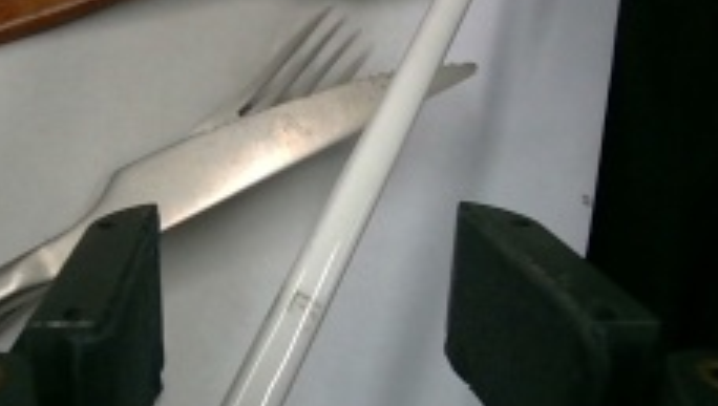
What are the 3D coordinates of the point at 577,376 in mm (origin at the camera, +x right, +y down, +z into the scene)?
(22, 18, 75)

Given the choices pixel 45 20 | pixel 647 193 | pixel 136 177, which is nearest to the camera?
pixel 136 177

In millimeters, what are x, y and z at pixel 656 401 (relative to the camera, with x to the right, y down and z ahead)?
(29, 20, 72)

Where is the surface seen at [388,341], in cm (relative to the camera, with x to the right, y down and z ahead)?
(0.7, 3.6, 18.3)

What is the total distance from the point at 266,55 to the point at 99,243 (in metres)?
0.124

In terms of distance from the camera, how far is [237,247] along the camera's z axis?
7.25 inches

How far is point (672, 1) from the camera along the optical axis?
11.99 inches

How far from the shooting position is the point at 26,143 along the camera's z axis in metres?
0.184

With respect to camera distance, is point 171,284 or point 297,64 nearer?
point 171,284

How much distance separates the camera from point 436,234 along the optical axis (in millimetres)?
193

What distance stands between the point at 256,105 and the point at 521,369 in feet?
0.410

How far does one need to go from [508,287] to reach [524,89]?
132mm

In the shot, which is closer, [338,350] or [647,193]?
[338,350]

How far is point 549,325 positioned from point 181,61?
5.89 inches

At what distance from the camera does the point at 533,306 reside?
0.083 m

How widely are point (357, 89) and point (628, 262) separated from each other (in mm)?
113

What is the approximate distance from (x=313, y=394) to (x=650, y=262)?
0.410 feet

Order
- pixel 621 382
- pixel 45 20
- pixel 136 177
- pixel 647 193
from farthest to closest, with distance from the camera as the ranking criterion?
pixel 647 193 → pixel 45 20 → pixel 136 177 → pixel 621 382

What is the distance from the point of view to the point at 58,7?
0.625ft

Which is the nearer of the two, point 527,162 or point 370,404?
point 370,404

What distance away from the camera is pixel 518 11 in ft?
0.715

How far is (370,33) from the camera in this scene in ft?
0.685

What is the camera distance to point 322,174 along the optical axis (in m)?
0.194
